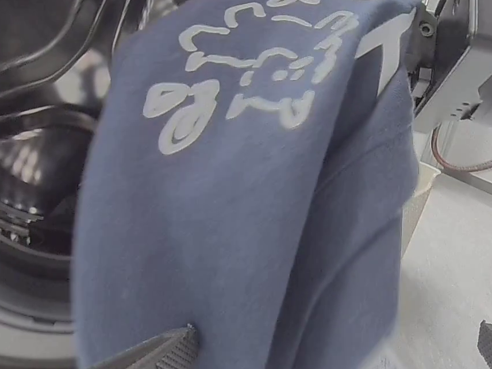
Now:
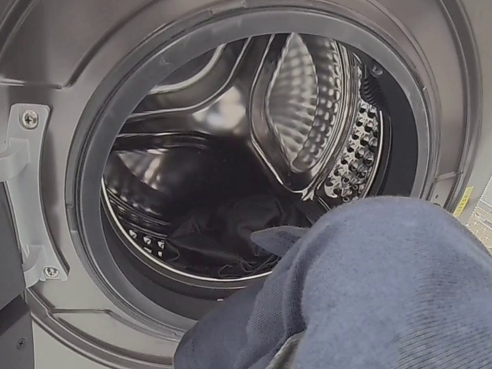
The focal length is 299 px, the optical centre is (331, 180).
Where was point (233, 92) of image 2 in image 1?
[94, 54]
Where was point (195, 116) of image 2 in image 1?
[57, 86]
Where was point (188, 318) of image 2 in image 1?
[47, 300]
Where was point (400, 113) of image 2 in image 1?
hidden
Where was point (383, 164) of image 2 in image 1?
hidden
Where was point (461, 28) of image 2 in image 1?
out of view
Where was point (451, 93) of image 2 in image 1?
out of view
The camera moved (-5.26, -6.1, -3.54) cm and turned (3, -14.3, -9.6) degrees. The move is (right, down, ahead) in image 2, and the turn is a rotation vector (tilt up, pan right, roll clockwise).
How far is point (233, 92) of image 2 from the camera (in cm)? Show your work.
Same point in image 1: (94, 54)
Lens distortion: too large to triangulate
Depth ≈ 43.3 cm
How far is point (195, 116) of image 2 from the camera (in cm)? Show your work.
Same point in image 1: (57, 86)
Lens distortion: too large to triangulate
Depth ≈ 42.5 cm
